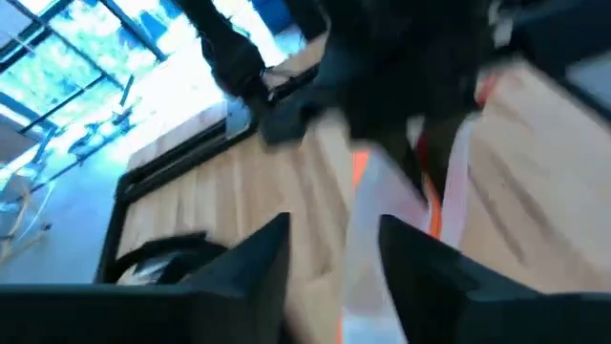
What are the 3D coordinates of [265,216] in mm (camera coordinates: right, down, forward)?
(-64, 61, 467)

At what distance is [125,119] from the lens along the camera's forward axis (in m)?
3.024

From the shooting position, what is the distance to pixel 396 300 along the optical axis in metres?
0.088

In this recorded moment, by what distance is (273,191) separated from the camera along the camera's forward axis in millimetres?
488

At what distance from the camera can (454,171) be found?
0.201 m

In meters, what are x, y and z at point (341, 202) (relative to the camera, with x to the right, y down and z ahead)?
(0.044, 0.036, 0.420)

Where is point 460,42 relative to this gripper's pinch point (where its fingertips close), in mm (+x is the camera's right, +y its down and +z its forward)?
(52, -73, 16)

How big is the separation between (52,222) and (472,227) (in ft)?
11.170

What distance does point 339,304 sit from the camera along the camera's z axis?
344 millimetres

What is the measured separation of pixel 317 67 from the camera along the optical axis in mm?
602

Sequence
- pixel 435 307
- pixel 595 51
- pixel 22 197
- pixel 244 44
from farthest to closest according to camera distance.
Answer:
pixel 22 197 > pixel 244 44 > pixel 595 51 > pixel 435 307

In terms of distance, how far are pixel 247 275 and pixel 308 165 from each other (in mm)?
423

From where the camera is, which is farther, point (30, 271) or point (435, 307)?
point (30, 271)

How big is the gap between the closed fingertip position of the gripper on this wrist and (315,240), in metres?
0.303

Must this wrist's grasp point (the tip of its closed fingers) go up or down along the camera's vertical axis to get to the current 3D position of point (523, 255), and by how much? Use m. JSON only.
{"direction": "down", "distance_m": 0.057}

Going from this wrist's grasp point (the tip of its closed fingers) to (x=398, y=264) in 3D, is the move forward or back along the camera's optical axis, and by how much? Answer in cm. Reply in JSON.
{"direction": "back", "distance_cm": 2.5}

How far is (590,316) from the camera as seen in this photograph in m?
0.035

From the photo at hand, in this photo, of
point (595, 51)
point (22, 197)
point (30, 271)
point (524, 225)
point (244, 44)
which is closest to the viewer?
point (595, 51)

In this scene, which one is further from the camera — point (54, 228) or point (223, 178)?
point (54, 228)

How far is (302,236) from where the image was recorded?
41.8 cm

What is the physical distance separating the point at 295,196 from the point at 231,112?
0.267 m

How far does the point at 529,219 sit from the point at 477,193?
0.179ft

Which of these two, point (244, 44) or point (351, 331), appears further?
point (244, 44)

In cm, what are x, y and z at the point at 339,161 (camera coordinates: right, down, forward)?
(4.6, -2.2, 46.2)

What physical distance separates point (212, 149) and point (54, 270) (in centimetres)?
241.6

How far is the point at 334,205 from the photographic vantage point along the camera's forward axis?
0.421m

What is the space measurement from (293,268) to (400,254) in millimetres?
330
